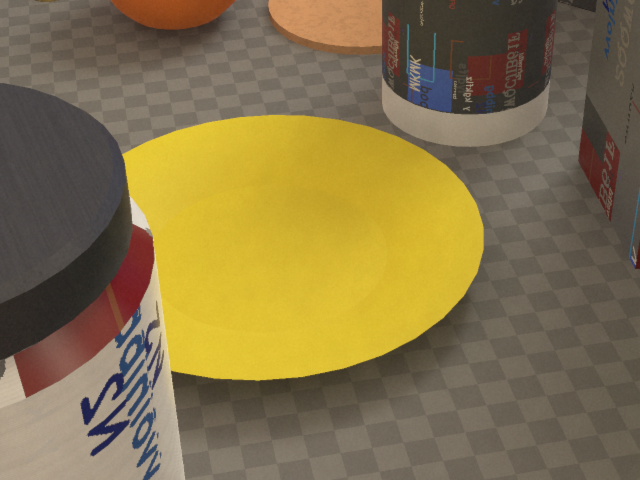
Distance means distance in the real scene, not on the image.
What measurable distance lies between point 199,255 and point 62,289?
238 millimetres

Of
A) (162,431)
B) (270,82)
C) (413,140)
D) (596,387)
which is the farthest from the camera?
(270,82)

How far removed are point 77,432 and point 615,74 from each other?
0.28 meters

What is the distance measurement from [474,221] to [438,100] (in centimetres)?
7.2

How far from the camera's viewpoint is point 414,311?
40.8 centimetres

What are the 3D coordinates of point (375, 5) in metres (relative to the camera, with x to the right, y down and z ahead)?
(0.026, -0.109, 0.594)

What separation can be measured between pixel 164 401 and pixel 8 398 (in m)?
0.05

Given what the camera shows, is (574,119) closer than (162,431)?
No

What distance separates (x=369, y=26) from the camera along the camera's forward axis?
0.58 meters

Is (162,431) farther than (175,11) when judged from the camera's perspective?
No

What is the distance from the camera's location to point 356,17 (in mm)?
585

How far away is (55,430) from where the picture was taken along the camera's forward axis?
0.716ft

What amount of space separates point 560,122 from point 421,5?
3.28 inches

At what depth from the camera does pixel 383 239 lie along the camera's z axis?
452 millimetres

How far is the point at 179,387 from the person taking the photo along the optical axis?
40.1 centimetres

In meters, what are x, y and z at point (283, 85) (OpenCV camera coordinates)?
(-0.016, -0.066, 0.546)

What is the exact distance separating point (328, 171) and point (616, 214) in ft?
0.35

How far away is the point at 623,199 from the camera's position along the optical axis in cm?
44.5

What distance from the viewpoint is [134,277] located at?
0.23 metres

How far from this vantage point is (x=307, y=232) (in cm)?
45.7

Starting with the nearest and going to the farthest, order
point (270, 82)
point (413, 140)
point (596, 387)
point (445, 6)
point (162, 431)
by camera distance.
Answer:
point (162, 431) → point (596, 387) → point (445, 6) → point (413, 140) → point (270, 82)

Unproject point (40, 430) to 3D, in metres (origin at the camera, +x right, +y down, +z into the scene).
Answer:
(-0.047, 0.032, 0.216)

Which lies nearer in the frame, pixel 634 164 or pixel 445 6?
pixel 634 164
